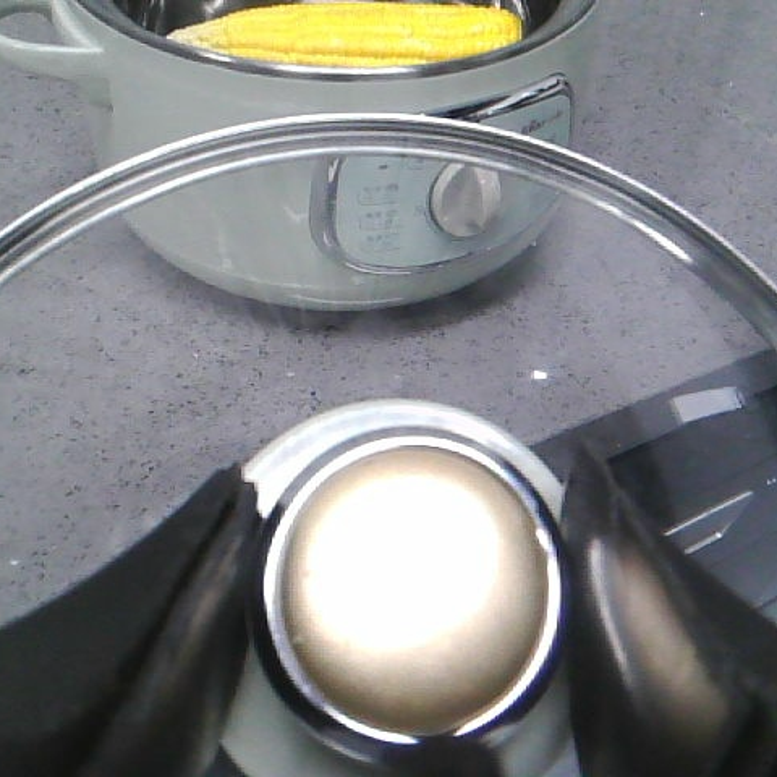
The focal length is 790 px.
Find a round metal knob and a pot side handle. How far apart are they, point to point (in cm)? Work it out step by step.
Round metal knob: at (467, 193), depth ≈ 31.5 cm
Pot side handle: at (75, 60), depth ≈ 30.8 cm
Difference across the image ≈ 15.9 cm
Depth difference = 31.5 - 30.8 = 0.7 cm
Straight-line distance = √(difference across the image² + depth difference²) = √(15.9² + 0.7²) = 15.9 cm
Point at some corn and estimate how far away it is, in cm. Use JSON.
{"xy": [298, 33], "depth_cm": 40.5}
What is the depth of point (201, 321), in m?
0.383
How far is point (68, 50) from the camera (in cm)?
30.6
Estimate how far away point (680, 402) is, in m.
0.370
